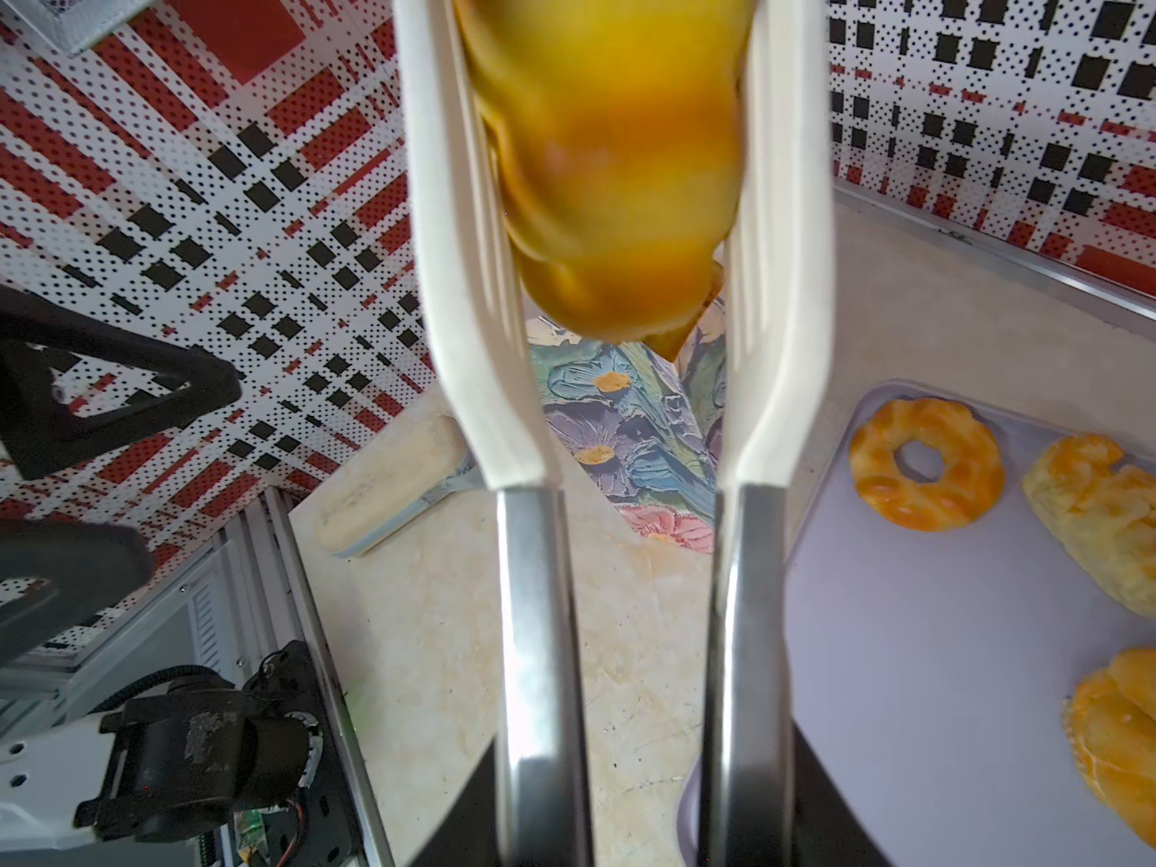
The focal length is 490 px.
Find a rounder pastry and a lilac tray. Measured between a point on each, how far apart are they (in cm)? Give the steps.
Rounder pastry: pixel (943, 503), depth ~ 35.2 cm
Lilac tray: pixel (949, 633), depth ~ 33.6 cm
Offset across the image ~ 8.2 cm
Depth offset = 35.2 - 33.6 = 1.6 cm
Total distance = sqrt(offset across the image**2 + depth offset**2) = sqrt(8.2**2 + 1.6**2) = 8.4 cm
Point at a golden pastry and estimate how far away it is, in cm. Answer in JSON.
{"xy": [1131, 537], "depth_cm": 29.5}
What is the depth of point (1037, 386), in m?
0.398
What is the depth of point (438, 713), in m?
0.422
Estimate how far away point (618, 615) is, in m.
0.415
